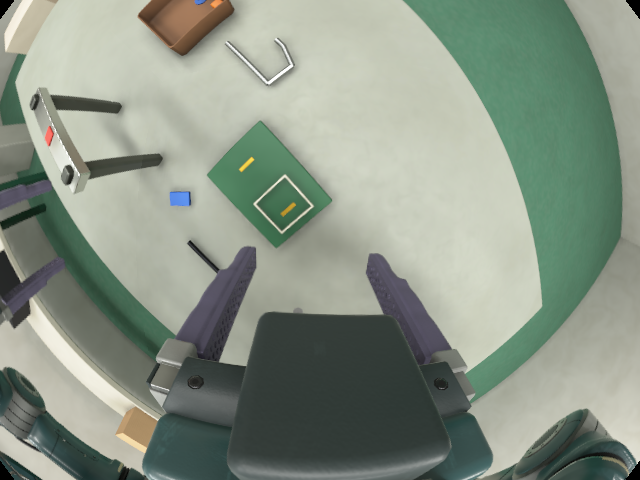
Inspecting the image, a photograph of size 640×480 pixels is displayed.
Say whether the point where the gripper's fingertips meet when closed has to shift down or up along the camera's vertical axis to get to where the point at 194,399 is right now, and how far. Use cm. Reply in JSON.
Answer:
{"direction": "down", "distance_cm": 2.4}

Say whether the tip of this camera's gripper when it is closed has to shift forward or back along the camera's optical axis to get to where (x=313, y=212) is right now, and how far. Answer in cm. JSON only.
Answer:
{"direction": "forward", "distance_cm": 22.0}

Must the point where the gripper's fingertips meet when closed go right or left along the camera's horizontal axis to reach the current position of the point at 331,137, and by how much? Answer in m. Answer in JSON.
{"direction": "right", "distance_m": 0.024}

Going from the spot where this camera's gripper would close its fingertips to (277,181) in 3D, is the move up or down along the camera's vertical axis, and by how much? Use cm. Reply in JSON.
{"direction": "up", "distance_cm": 10.8}

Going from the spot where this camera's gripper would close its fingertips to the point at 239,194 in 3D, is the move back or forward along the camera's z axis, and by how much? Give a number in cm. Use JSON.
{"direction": "forward", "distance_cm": 20.3}

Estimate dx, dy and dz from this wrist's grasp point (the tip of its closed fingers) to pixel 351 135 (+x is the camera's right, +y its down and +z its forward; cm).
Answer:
(5.7, -18.7, 18.8)

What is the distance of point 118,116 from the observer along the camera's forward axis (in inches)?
11.99

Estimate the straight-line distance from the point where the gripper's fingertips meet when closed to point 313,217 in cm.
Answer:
24.2

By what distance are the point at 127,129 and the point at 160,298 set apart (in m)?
0.384

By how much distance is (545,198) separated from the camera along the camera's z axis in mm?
1231

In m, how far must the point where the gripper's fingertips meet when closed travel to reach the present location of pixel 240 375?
0.118

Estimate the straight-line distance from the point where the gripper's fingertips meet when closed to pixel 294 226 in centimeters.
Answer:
23.4

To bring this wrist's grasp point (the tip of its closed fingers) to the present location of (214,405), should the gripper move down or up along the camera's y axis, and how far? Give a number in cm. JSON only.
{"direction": "down", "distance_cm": 2.5}

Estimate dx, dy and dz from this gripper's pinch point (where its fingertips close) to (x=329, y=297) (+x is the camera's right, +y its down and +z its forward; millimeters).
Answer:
(25, 101, 295)

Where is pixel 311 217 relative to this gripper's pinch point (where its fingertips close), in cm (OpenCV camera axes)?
(-0.9, -5.3, 22.3)

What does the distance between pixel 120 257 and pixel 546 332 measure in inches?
154.48

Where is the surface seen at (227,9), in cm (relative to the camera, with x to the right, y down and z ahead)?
(-15.8, -39.3, 23.7)

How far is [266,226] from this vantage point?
0.393 meters

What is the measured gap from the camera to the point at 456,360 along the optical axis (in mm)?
69

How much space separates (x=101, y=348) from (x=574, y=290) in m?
5.180
